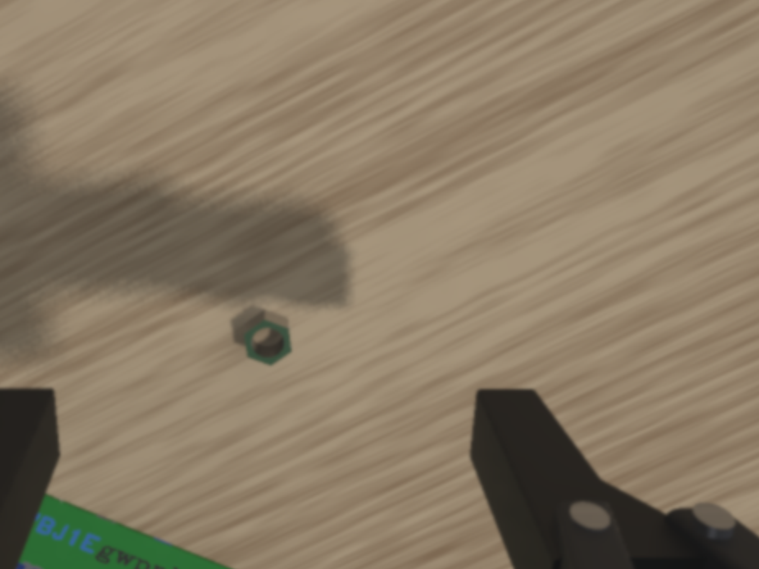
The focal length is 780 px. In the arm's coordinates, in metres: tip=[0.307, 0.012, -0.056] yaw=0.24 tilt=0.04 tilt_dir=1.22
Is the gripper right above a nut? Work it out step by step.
Nut: pixel (268, 351)
Where the gripper would land: (261, 307)
Error right in the image ≈ 0.001 m
Error up in the image ≈ -0.008 m
Image right, in the arm's axes = (cos(yaw), sin(yaw)) = (cos(0.24), sin(0.24)) = (0.971, 0.238)
Image up, in the arm's axes = (-sin(yaw), cos(yaw)) = (-0.238, 0.971)
Move = error right * image right + error up * image up = 0.001 * (0.971, 0.238) + (-0.008) * (-0.238, 0.971) = (0.003, -0.008) m
Goal = tip + move = (0.307, 0.012) + (0.003, -0.008) = (0.310, 0.004) m
Distance to move = sqrt(0.003^2 + (-0.008)^2) = 0.009 m
Lined up (within 0.02 m)? 0.009 < 0.02, so yes
